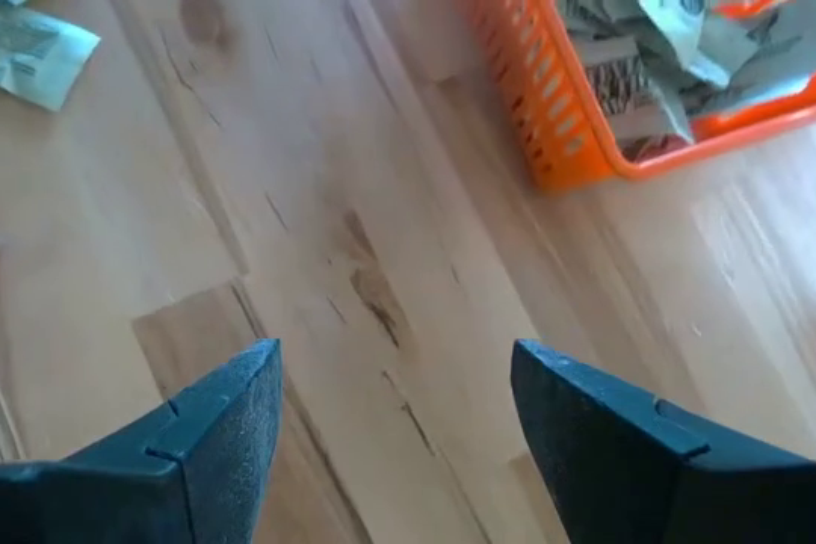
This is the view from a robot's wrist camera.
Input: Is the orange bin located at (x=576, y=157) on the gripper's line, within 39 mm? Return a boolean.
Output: False
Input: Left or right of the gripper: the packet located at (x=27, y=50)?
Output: Left.
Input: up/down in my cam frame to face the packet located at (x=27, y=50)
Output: Up.
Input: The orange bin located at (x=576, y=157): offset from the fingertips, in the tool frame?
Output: Right: 61 mm, up: 35 mm, forward: 66 mm.
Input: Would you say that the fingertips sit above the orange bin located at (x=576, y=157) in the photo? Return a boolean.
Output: False.
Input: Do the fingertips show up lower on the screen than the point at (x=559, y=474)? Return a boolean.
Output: False.
